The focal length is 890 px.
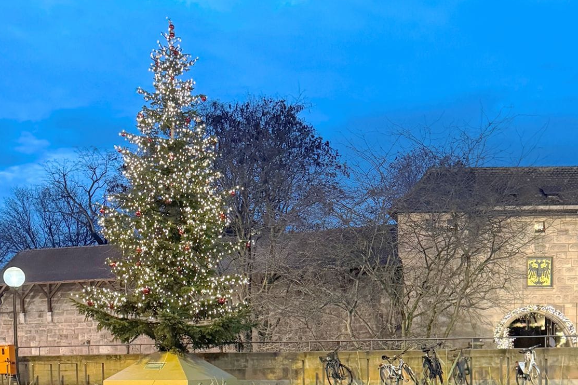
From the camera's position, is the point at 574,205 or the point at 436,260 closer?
the point at 436,260

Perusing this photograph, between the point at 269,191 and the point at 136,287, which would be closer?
the point at 136,287

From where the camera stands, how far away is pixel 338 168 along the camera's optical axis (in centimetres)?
3018

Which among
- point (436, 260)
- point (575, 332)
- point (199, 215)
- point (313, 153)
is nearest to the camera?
point (199, 215)

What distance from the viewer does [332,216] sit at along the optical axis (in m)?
28.0

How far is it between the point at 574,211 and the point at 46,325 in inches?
1052

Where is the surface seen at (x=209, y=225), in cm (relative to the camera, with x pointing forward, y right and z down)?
(1951, -173, 73)

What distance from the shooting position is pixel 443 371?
1890cm

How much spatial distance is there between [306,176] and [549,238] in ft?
34.5

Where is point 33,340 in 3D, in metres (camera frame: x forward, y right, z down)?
(45.72, -12.96, 7.52)

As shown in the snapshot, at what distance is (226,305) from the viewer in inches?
773

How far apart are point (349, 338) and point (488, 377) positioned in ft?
21.7

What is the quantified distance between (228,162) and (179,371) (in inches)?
800

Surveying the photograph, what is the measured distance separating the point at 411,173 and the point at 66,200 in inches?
1258

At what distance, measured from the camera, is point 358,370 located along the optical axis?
67.8 ft

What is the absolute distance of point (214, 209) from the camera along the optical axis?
64.2 feet

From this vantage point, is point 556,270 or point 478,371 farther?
point 556,270

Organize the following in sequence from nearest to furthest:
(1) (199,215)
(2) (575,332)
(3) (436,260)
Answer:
1. (1) (199,215)
2. (3) (436,260)
3. (2) (575,332)

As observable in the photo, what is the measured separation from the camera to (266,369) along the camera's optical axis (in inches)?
831

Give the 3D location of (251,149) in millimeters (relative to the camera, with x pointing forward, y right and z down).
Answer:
(40745, -1694, -1948)

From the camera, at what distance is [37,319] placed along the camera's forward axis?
152 feet

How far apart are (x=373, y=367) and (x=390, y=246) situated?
7.48 m

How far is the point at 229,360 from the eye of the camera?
69.7ft
